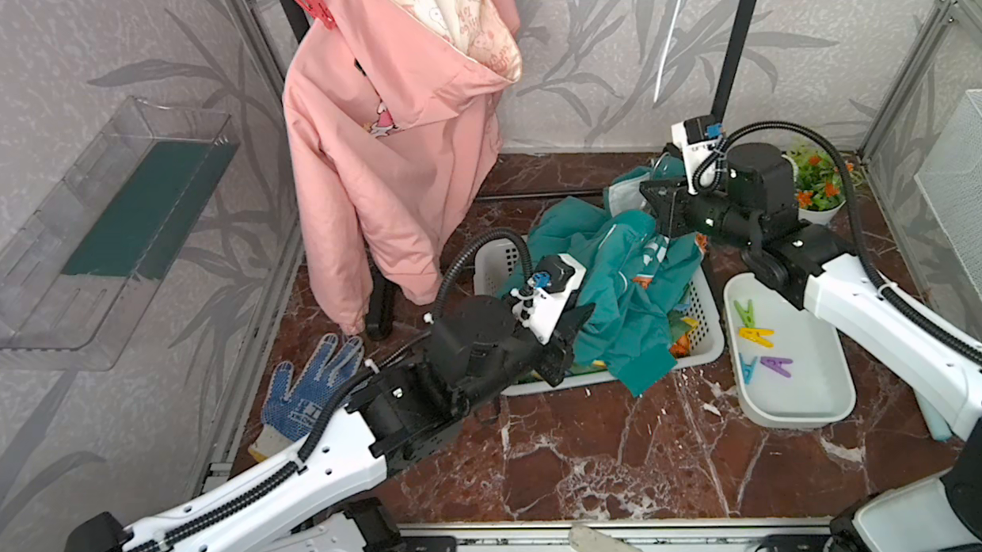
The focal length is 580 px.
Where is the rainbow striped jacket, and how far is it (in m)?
(680, 326), 0.880 m
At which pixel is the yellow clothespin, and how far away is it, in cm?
(748, 333), 95.2 cm
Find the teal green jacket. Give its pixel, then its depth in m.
(625, 260), 0.727 m
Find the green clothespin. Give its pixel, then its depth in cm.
(747, 314), 97.6 cm
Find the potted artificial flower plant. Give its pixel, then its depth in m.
(821, 183), 0.983 m
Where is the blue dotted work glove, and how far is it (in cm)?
(288, 406), 88.9 cm
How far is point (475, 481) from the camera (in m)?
0.82
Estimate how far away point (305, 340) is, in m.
0.96
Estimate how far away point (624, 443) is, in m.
0.86
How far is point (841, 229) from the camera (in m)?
1.11
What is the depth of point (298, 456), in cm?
47.6
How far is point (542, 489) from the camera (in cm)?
81.8
